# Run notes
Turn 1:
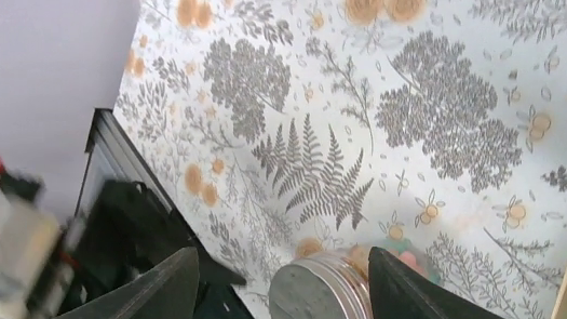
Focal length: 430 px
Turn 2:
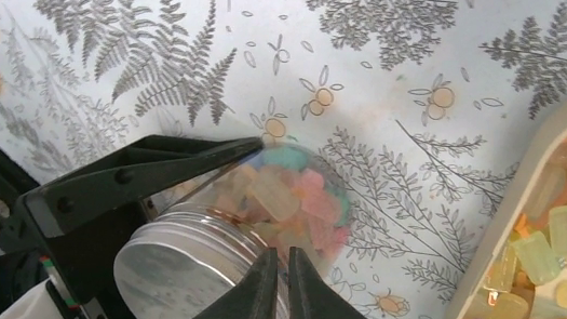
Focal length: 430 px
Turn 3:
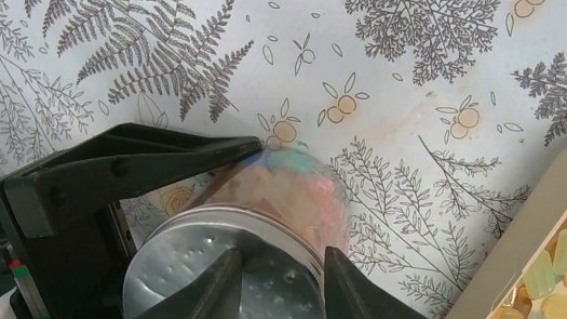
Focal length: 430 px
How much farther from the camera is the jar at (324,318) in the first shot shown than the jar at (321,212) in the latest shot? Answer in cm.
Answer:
7.5 cm
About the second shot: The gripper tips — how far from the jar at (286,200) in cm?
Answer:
7.4 cm
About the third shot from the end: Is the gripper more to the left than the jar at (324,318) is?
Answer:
yes
